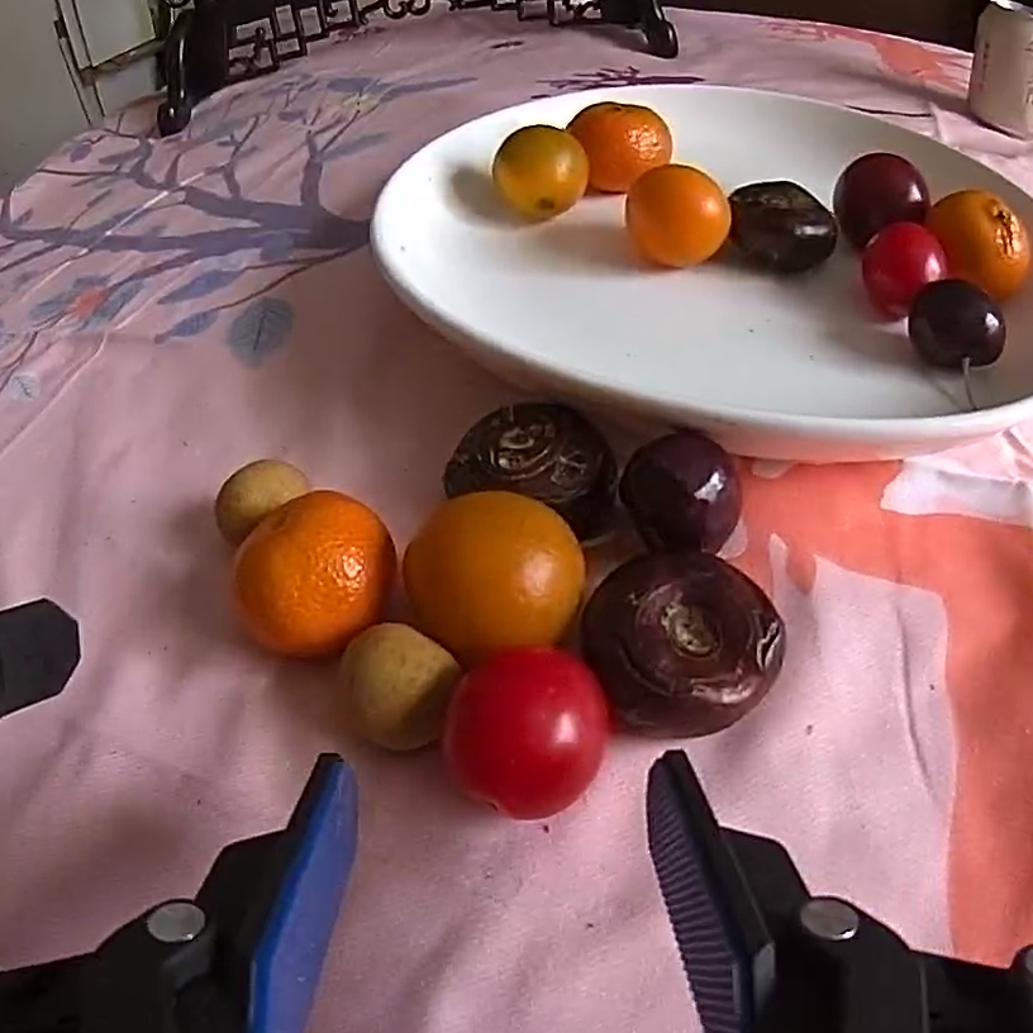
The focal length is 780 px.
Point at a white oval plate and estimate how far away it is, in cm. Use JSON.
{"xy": [591, 343], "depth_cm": 22.6}
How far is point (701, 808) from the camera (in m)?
0.098
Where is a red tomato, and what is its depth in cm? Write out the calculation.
Position in the image: (527, 731)
Edge pixels: (485, 803), (572, 653)
Span in pixels = √((572 − 485)² + (803 − 653)²) = 173 px
Actual span ≈ 3.1 cm
Depth = focal length × actual span / span in pixels = 780 × 3.1 / 173 = 14.0 cm
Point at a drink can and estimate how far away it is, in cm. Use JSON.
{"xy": [1023, 66], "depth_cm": 32.6}
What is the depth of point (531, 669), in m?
0.138
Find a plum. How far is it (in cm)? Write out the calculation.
Position in the image: (680, 491)
Edge pixels: (619, 492), (741, 492)
Span in pixels = 741 − 619 = 122 px
Actual span ≈ 2.7 cm
Depth = focal length × actual span / span in pixels = 780 × 2.7 / 122 = 17.3 cm
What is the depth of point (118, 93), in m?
1.211
